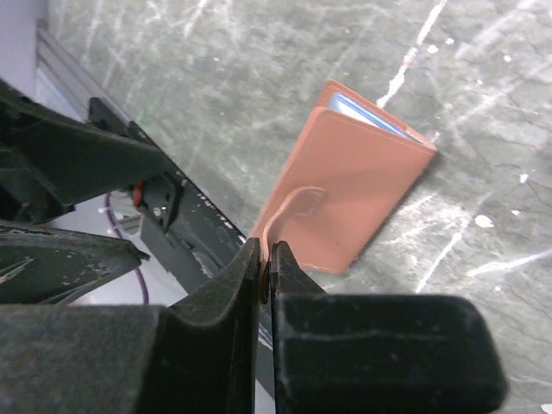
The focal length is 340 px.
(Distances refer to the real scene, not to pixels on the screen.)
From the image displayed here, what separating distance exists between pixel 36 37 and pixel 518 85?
631 millimetres

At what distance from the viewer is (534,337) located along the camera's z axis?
0.177m

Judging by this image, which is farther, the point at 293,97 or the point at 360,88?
the point at 293,97

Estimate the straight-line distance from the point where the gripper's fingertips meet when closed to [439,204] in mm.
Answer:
105

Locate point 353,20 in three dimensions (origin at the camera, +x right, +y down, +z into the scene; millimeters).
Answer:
(43, -112, 204)

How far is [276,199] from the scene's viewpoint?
0.589ft

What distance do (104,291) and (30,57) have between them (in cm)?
38.2

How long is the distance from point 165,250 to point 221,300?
1.098 ft

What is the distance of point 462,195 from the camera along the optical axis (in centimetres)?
18.5

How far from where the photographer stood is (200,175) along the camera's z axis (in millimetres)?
329

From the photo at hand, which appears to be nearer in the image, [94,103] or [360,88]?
[360,88]

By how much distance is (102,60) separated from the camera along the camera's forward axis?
40.6 cm

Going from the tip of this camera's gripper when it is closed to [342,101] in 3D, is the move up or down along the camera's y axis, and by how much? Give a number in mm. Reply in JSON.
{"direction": "up", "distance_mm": 78}

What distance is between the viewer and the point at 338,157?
0.170m

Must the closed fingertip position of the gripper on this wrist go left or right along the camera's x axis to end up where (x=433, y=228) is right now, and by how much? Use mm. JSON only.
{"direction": "right", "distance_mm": 92}

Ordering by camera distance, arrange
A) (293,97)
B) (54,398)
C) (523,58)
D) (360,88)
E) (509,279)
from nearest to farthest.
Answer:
(54,398) < (523,58) < (509,279) < (360,88) < (293,97)

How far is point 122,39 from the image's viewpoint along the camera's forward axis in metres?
0.369

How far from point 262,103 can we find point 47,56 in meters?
0.443

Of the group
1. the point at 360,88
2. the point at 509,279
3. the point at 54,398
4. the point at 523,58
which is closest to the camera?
the point at 54,398

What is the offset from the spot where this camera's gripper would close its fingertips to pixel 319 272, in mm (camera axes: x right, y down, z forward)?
(31, 36, 110)

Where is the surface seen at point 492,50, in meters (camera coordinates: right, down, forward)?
(0.102, -0.075, 0.164)

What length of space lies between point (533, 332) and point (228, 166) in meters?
0.242

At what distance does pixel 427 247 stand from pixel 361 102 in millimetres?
97

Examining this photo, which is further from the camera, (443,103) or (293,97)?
(293,97)

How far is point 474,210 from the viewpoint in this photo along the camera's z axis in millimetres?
183

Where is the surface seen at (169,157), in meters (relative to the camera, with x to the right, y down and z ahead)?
(-0.119, -0.050, 0.358)

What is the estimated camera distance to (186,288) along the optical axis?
378 mm
